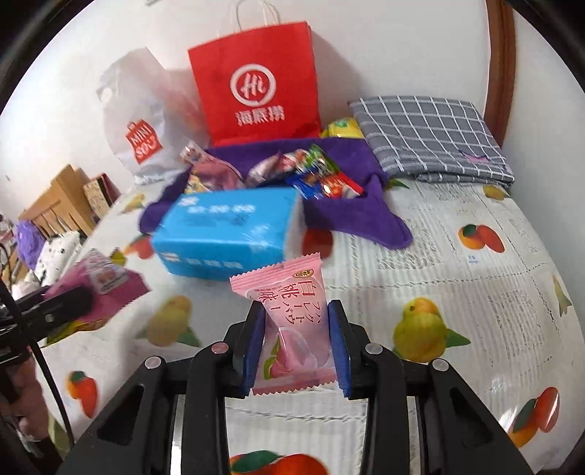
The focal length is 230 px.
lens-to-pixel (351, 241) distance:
249 mm
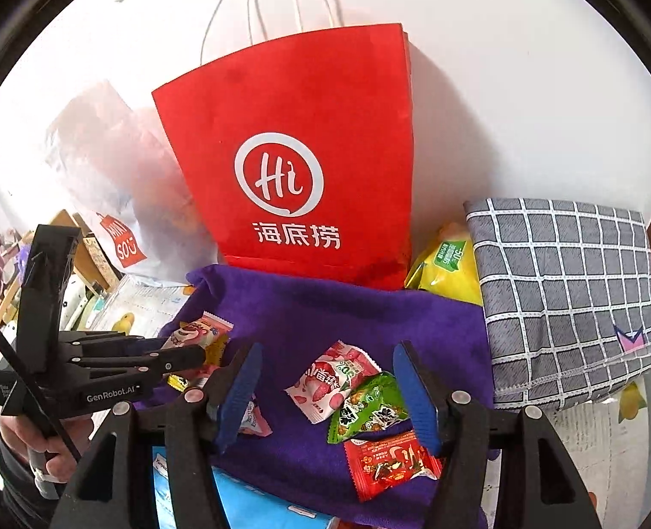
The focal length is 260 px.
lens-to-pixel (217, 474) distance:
132 mm
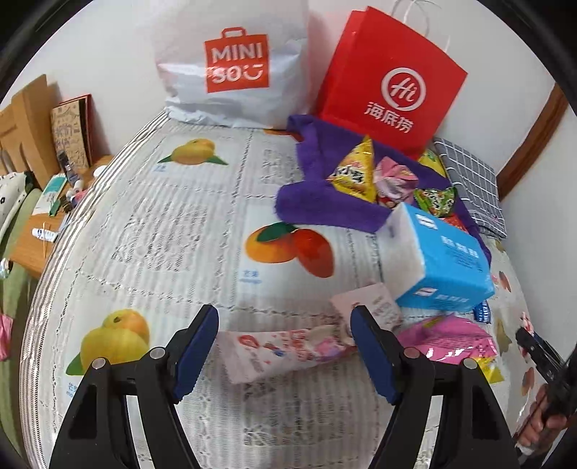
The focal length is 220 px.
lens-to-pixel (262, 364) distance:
114 mm
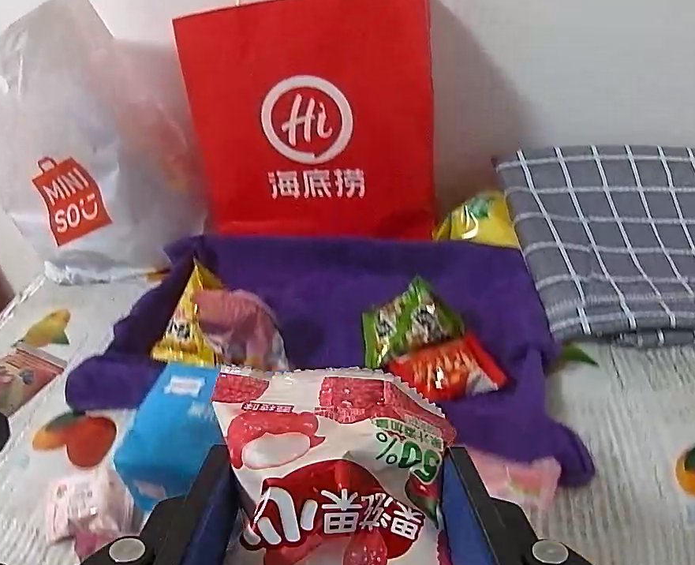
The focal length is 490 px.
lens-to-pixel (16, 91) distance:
365 mm
